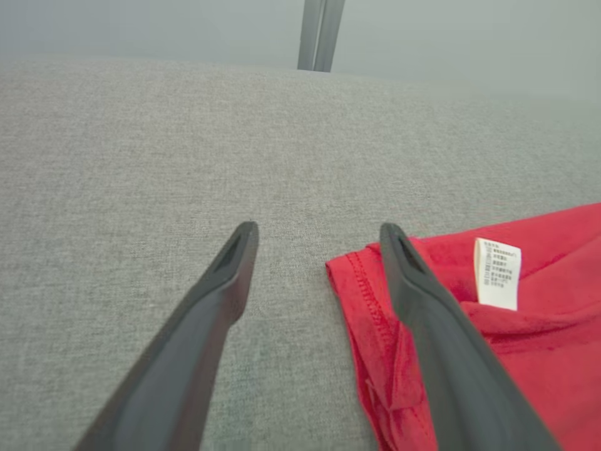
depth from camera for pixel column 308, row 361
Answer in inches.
About 5.5 inches.
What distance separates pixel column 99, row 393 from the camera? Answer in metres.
Roughly 0.124 metres.
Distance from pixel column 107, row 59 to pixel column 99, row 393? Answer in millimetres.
Somewhere around 324 millimetres.
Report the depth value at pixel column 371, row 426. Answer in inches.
Around 5.0 inches.
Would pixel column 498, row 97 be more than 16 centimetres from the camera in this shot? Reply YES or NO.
YES.
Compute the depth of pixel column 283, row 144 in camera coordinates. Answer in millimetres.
234 millimetres.
